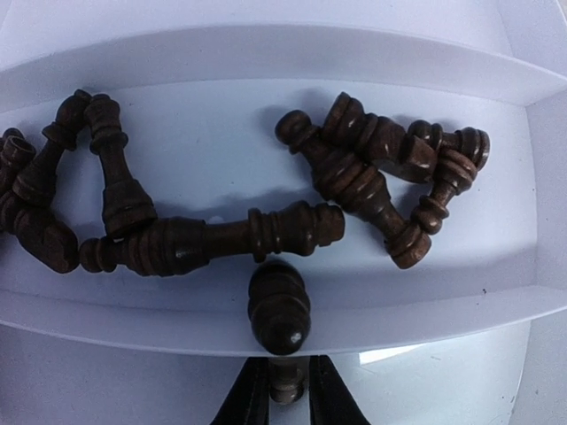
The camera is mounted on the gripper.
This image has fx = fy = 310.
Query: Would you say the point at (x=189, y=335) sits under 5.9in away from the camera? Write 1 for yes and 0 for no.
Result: 1
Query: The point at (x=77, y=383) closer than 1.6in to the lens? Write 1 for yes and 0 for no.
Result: 0
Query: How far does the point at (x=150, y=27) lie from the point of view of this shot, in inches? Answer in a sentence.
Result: The camera is 3.9in from the point at (x=150, y=27).
